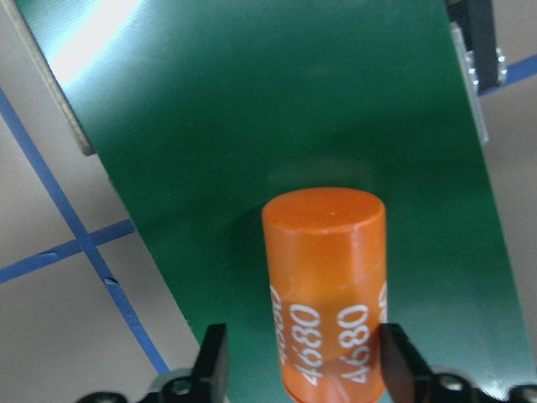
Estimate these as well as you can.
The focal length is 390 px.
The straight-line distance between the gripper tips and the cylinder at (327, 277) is 4.4 centimetres.
